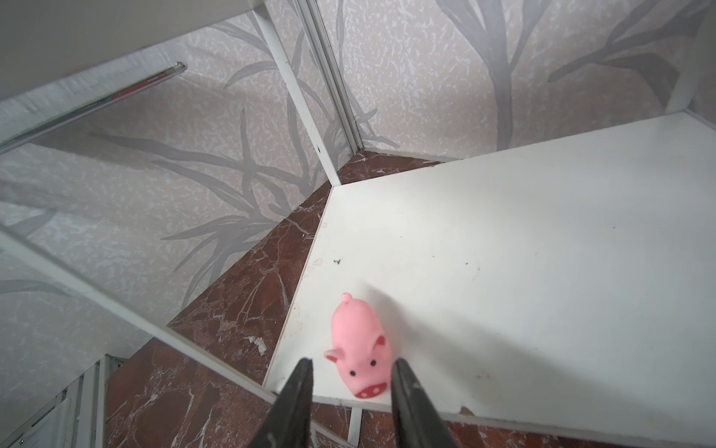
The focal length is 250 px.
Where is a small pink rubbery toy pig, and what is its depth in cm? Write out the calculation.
Location: (361, 353)
Endpoints: (335, 363), (382, 328)
Span in the image = √((382 - 335)² + (363 - 328)²) = 59 px
True span ≈ 2.9 cm
Distance from the camera = focal length · true span / span in the image = 250 · 2.9 / 59 = 12.3 cm
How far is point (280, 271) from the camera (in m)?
0.480
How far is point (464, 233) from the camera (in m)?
0.182
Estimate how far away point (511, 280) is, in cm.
14.7
